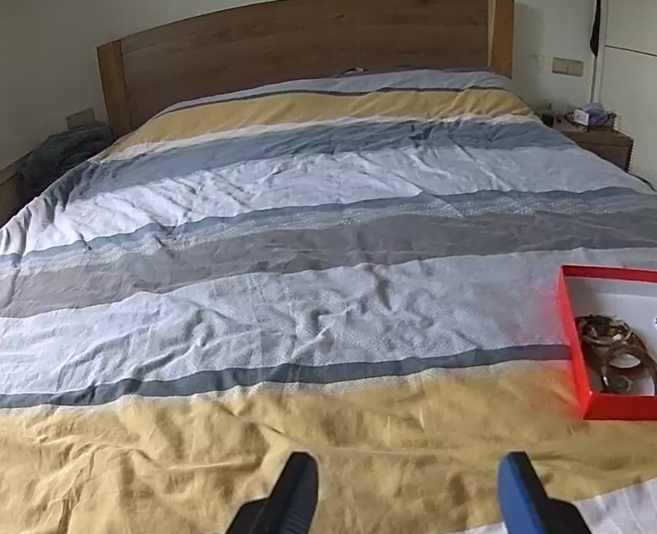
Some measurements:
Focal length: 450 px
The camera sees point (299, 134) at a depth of 1.3m.
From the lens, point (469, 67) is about 1.8m away.
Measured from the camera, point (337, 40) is 1.8m away.
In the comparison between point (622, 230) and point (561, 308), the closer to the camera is point (561, 308).
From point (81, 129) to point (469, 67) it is 1.8m.
